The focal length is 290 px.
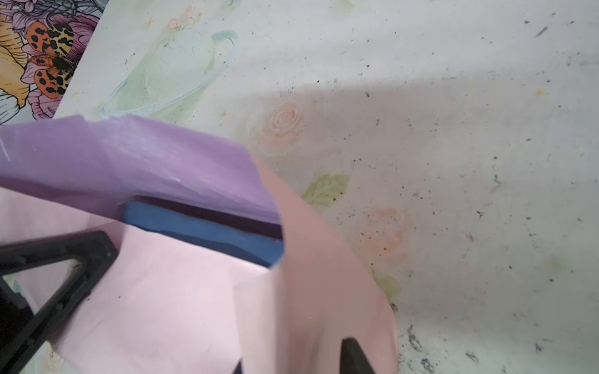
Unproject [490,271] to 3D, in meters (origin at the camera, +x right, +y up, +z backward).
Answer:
(0.123, -0.051, -0.185)

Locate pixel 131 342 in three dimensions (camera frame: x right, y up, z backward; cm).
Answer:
(-7.6, -6.6, -13.2)

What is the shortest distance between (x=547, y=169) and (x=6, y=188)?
11.61 inches

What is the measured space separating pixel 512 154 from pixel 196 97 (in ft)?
1.151

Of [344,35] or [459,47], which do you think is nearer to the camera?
[459,47]

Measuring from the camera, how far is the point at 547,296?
168 mm

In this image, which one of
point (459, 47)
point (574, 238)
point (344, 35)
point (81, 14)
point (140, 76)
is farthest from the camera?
point (81, 14)

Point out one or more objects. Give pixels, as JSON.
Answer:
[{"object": "navy gift box", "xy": [205, 231]}]

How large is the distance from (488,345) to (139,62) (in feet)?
1.873

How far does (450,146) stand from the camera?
0.221 meters

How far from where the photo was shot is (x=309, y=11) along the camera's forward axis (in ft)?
1.129

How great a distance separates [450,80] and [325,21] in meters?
0.159

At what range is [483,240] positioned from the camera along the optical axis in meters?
0.191

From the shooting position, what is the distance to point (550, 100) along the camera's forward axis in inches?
7.95

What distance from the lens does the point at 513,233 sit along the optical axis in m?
0.186

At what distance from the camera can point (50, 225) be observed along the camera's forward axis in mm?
132

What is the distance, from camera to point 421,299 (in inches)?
7.72

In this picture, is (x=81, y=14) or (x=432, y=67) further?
(x=81, y=14)
